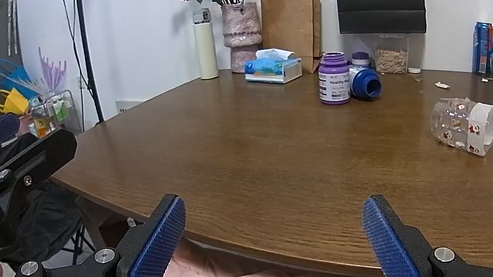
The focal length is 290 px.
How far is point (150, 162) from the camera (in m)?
0.404
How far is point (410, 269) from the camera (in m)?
0.069
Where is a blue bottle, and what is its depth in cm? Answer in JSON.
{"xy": [365, 82], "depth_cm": 54.6}
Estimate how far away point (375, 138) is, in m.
0.408
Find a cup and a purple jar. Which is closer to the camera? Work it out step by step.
Cup: pixel (464, 126), depth ≈ 32.0 cm
Purple jar: pixel (334, 79), depth ≈ 54.8 cm
Depths: 32.0 < 54.8
Closer to the camera: cup
